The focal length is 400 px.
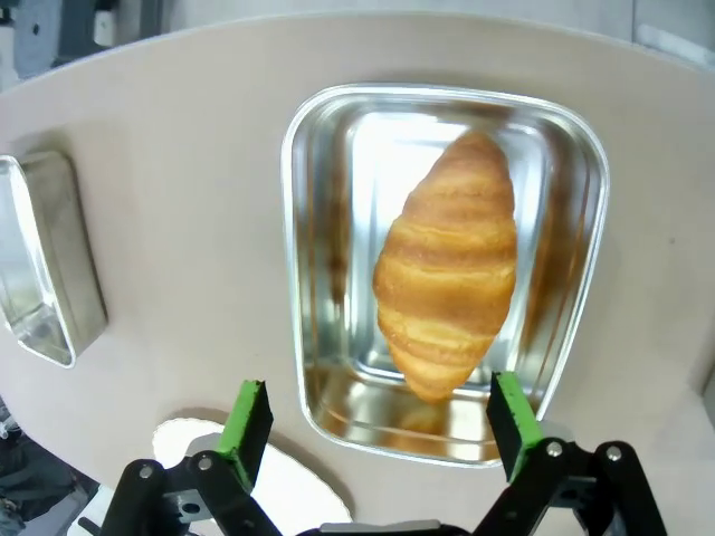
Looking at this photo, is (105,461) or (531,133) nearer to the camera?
(531,133)

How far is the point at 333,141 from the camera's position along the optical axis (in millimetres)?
186

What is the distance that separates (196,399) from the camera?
0.324 meters

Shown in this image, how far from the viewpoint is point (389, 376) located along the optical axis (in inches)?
10.00

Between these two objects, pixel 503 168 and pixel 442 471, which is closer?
pixel 503 168

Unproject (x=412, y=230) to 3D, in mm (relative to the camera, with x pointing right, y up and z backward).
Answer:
(23, 20, -172)

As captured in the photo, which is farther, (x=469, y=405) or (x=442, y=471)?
(x=442, y=471)

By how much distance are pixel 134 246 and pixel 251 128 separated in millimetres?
137

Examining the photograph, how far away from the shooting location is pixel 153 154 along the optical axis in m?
0.232

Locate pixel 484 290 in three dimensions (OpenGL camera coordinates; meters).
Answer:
(0.054, -0.006, -0.168)

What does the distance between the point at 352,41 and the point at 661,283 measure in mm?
214

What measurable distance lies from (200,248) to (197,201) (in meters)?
0.032

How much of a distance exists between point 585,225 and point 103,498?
898 millimetres

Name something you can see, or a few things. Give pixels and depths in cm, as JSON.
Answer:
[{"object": "container", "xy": [316, 235], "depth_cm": 18.9}, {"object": "bread", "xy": [448, 264], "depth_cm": 16.7}]

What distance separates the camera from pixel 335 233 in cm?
21.0

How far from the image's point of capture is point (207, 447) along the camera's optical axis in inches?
4.08

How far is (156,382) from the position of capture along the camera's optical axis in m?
0.331

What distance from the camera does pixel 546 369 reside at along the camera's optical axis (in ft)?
0.584
